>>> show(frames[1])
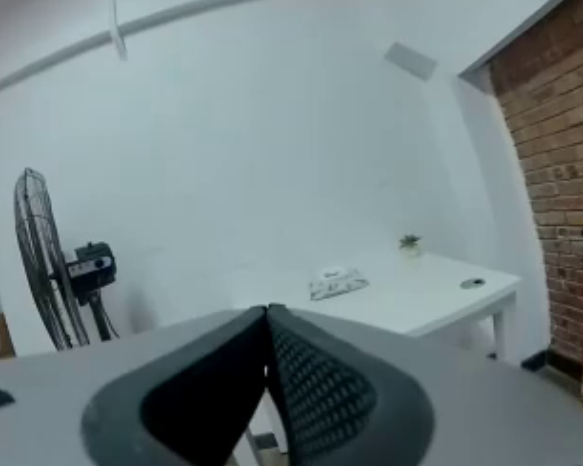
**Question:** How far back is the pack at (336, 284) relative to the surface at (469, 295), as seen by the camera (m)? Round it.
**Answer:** I'd say 0.30 meters.

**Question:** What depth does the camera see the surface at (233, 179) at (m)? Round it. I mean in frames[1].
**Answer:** Its depth is about 1.13 meters.

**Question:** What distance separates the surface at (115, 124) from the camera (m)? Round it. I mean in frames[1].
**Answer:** Its depth is about 1.08 meters.

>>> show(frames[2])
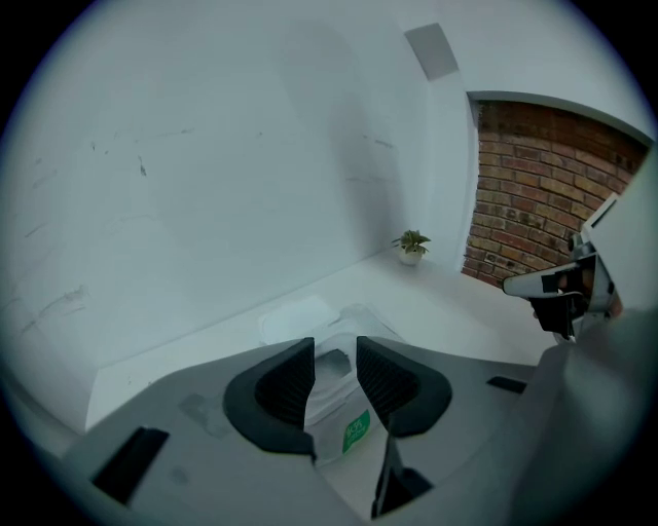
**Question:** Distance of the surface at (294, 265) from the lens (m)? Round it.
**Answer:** Roughly 0.28 meters from the viewpoint.

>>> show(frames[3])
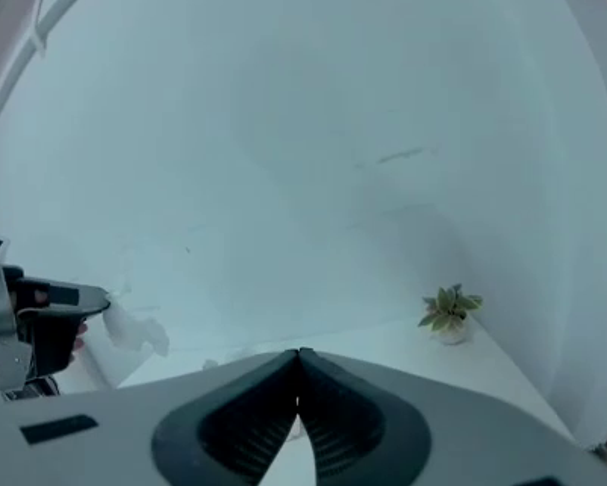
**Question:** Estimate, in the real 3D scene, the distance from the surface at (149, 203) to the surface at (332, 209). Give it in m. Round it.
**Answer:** Straight line: 0.41 meters.

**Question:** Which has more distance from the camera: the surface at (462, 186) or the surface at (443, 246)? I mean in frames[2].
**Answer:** That's the surface at (443, 246).

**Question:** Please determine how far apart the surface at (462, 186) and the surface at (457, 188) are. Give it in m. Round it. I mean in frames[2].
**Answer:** About 0.02 meters.

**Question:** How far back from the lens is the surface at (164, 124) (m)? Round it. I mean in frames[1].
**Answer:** It's 1.09 meters away.

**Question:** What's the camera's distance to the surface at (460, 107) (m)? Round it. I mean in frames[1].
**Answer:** 1.00 meters.

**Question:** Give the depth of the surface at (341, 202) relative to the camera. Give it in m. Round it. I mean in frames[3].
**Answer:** About 0.39 meters.

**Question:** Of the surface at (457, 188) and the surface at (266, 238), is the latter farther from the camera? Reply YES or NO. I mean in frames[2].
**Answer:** NO

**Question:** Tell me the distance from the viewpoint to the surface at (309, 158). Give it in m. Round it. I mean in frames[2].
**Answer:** About 0.23 meters.

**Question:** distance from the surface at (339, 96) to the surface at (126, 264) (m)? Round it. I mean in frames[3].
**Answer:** ~0.63 meters

